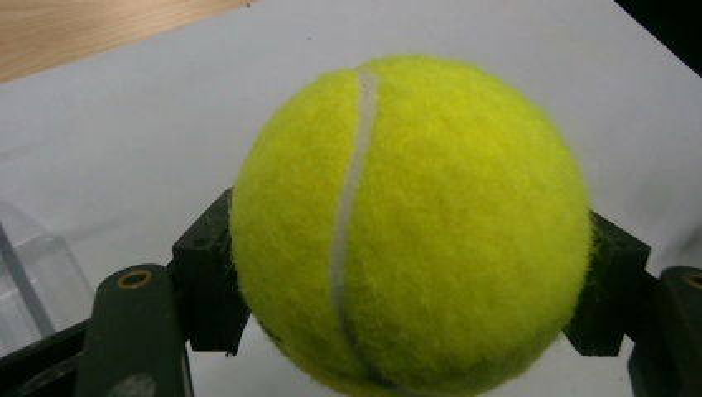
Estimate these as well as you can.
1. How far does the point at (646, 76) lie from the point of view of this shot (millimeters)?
~374 mm
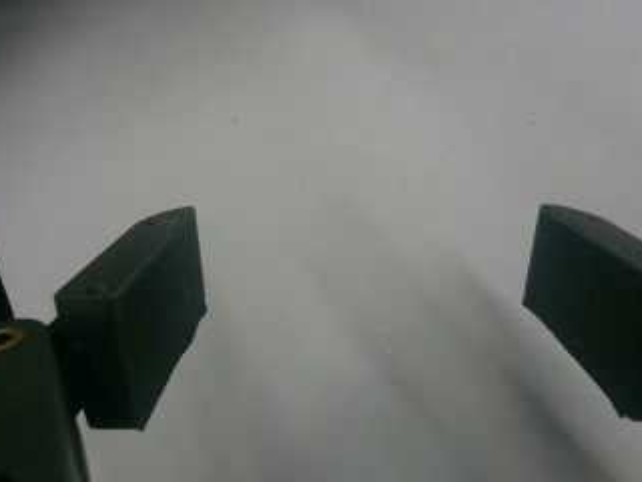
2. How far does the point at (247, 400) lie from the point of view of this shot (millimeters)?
~131 mm
